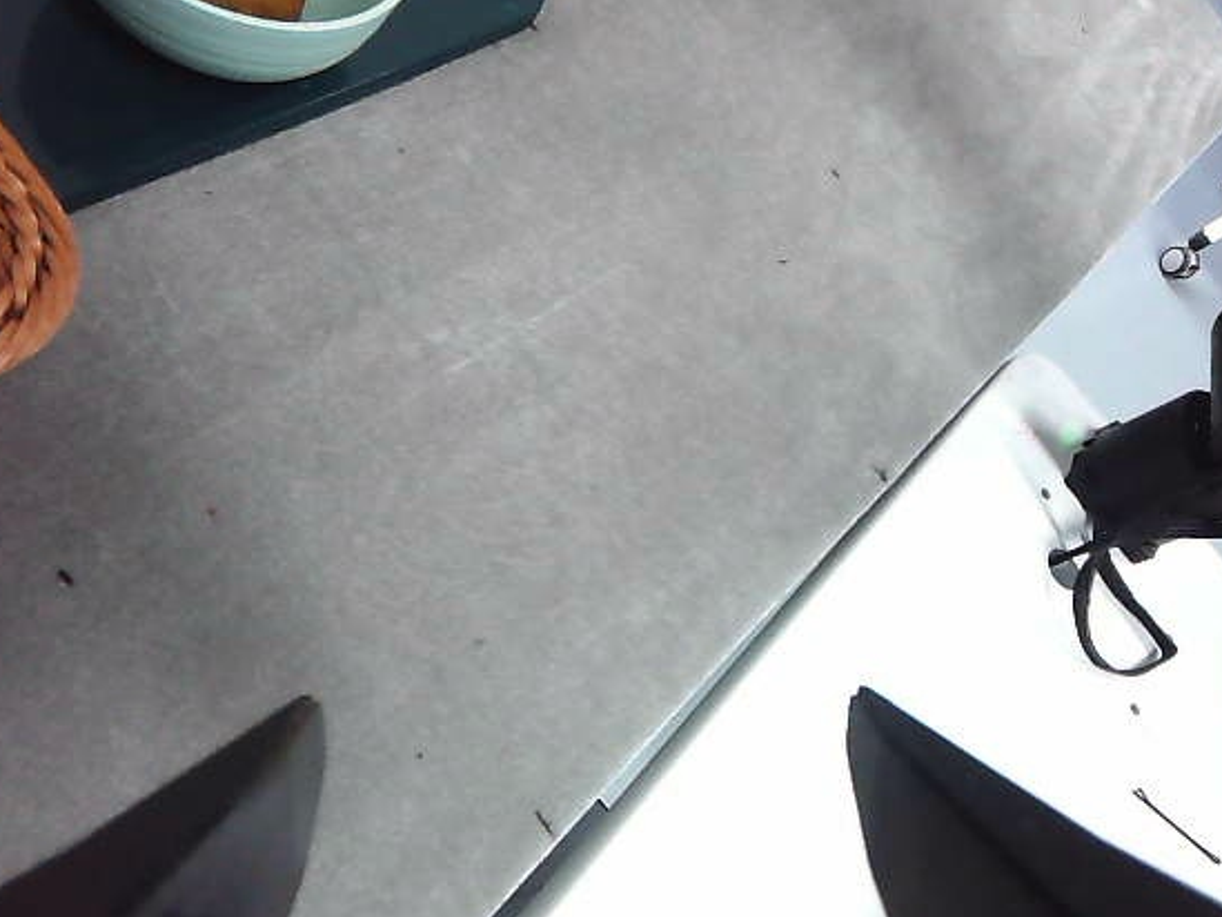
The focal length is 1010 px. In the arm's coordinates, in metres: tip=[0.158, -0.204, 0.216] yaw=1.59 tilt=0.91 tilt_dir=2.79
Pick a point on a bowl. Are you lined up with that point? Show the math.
Bowl: pixel (248, 30)
Spot straight below the gripper: (299, 879)
Offset right in the picture ≈ -0.057 m
Offset up in the picture ≈ 0.232 m
Picture right, in the arm's axes = (cos(yaw), sin(yaw)) = (cos(1.59), sin(1.59)) = (-0.019, 1.000)
Picture up, in the arm's axes = (-sin(yaw), cos(yaw)) = (-1.000, -0.019)
Move = offset right × picture right + offset up × picture up = -0.057 × (-0.019, 1.000) + 0.232 × (-1.000, -0.019) = (-0.231, -0.061) m
Goal = tip + move = (0.158, -0.204) + (-0.231, -0.061) = (-0.073, -0.265) m
Distance to move = √((-0.231)² + (-0.061)²) = 0.239 m
Lined up (within 0.02 m)? 0.239 ≥ 0.02, so no
